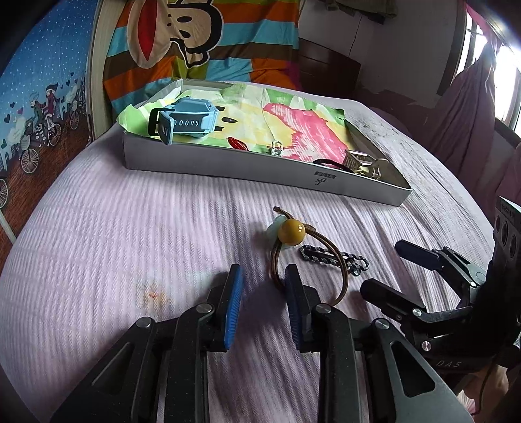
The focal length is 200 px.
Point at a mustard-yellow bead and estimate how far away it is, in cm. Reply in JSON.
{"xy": [291, 231], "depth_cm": 12.5}
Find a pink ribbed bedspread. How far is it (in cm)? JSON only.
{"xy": [130, 234], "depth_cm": 10.0}
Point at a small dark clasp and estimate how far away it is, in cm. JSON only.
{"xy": [332, 260], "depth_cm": 13.9}
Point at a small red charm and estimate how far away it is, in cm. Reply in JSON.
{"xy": [238, 143], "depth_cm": 19.7}
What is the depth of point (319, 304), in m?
0.080
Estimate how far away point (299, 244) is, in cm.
14.3
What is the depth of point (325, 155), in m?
0.259
